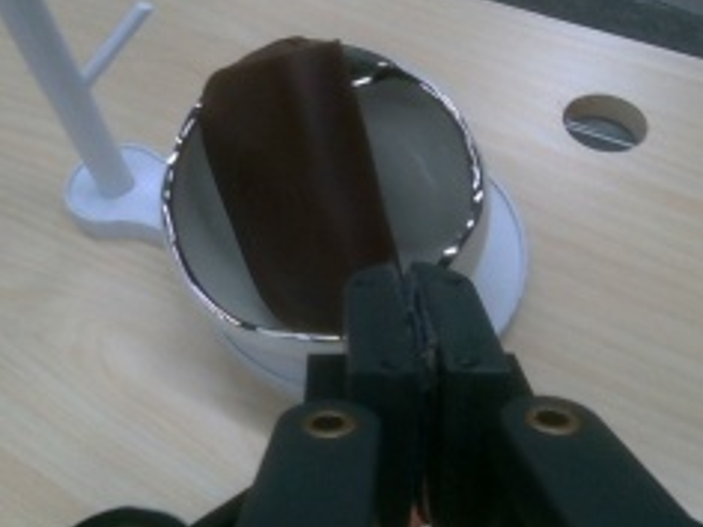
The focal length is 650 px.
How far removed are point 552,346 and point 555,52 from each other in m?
0.223

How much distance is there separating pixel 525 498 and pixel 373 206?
0.540 feet

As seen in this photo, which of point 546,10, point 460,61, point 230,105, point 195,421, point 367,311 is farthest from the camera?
point 546,10

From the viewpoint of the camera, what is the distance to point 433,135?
0.868ft

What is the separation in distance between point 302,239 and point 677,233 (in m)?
0.221

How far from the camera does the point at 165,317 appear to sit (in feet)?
1.076

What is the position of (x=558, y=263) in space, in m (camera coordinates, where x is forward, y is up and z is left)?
(0.337, 0.000, -0.107)

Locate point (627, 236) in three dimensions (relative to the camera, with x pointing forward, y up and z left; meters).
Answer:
(0.346, 0.014, -0.146)

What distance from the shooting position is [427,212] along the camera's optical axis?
10.70 inches

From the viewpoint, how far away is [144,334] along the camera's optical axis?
0.323 m

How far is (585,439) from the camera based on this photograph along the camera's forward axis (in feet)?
0.220

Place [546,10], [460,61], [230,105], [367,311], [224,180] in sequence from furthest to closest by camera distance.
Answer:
[546,10]
[460,61]
[224,180]
[230,105]
[367,311]

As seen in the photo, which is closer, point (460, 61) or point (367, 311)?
point (367, 311)

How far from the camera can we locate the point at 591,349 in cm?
30.7

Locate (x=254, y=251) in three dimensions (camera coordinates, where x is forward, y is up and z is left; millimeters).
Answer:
(271, 5, 40)

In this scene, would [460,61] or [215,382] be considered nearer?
[215,382]

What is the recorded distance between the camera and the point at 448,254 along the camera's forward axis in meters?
0.236

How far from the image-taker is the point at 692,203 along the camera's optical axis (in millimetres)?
356

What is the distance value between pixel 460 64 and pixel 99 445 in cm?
31.4

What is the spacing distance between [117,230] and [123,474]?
13.5 cm

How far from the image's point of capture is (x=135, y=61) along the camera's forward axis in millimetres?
445

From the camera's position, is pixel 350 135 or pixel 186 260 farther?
pixel 186 260

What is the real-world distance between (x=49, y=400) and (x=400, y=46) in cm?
30.8
